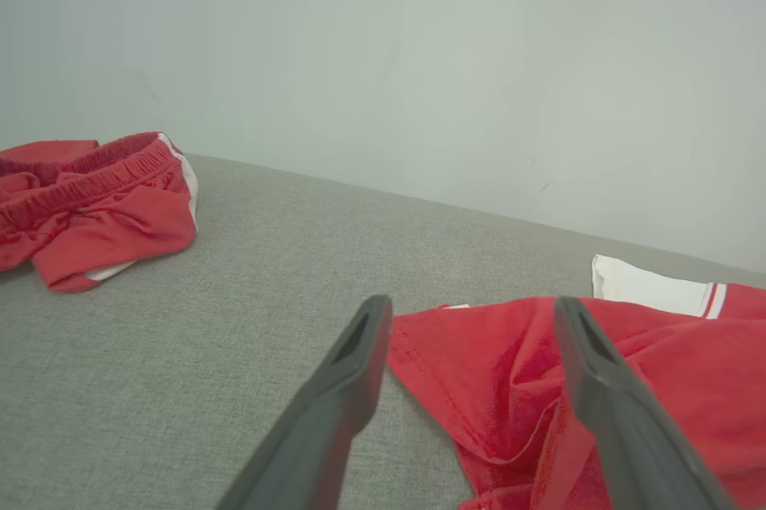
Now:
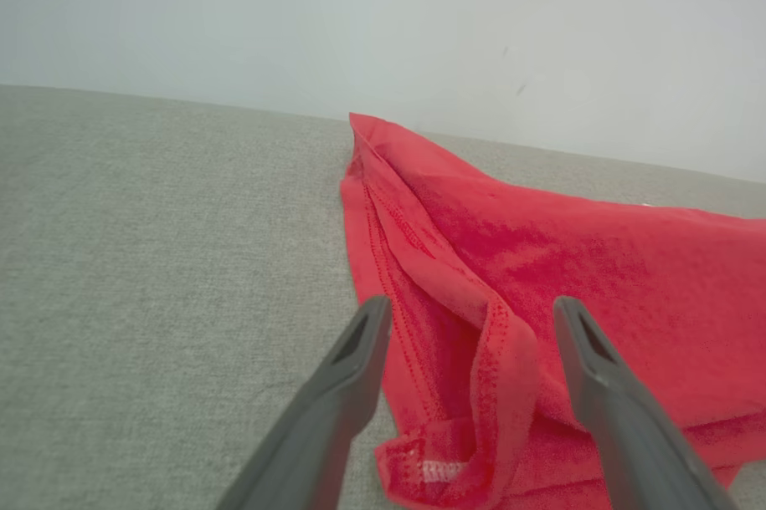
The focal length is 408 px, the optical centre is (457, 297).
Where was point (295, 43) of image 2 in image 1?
[387, 148]
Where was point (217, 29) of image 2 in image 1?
[334, 135]
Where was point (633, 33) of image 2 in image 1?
[630, 151]
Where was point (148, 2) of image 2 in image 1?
[292, 115]
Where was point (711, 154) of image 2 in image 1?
[700, 243]
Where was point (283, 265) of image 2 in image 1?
[404, 266]
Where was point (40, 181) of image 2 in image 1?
[259, 212]
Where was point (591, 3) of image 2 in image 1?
[599, 130]
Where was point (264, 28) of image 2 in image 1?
[367, 136]
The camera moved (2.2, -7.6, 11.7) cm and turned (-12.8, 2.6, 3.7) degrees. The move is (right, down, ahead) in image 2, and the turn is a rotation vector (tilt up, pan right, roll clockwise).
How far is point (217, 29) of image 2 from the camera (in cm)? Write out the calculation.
Same point in image 1: (334, 135)
Lens distortion: too large to triangulate
Depth ≈ 40.6 cm
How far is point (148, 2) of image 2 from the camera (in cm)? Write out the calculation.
Same point in image 1: (292, 115)
Lens distortion: too large to triangulate
Depth ≈ 38.0 cm
